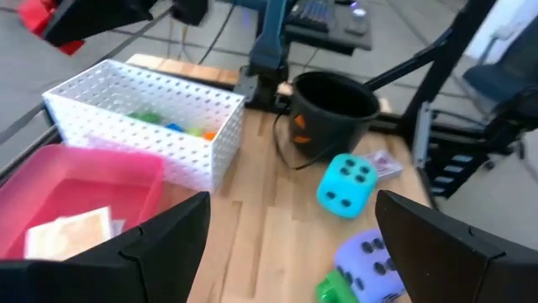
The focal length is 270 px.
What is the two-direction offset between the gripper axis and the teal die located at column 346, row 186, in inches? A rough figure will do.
right 4, down 6
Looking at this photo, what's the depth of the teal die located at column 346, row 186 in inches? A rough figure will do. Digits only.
17
